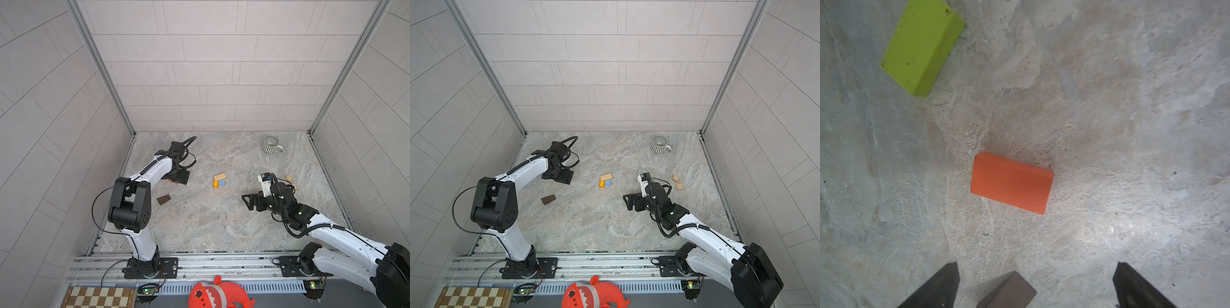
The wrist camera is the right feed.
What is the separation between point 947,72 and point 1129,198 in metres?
0.167

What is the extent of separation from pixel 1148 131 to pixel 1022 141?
9.2 centimetres

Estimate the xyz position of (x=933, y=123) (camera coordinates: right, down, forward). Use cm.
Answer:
(-7.4, -2.3, 15.7)

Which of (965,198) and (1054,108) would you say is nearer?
(1054,108)

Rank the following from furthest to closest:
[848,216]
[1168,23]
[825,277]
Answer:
[825,277] → [848,216] → [1168,23]

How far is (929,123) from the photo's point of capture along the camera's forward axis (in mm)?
158

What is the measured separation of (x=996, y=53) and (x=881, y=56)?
3.68 inches

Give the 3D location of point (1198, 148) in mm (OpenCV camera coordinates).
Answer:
(121, -3, 119)

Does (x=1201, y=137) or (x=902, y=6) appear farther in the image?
(x=902, y=6)

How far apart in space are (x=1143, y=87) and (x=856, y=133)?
0.235 metres

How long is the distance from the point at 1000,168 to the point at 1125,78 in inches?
4.10

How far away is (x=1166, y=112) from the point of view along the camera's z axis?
4.71 inches

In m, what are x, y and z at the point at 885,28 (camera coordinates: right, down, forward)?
(-0.104, -0.087, 0.152)

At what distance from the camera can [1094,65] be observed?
4.91 inches

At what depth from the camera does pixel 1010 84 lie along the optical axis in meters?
0.139

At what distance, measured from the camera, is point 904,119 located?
0.162 m

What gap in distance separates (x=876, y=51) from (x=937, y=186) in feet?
0.358

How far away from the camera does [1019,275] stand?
0.544 ft

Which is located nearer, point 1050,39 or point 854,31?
point 1050,39

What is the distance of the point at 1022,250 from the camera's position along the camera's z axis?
0.528ft

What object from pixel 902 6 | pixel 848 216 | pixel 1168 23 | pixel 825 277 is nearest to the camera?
pixel 1168 23

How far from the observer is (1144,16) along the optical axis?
0.375 ft

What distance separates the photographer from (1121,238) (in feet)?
0.459
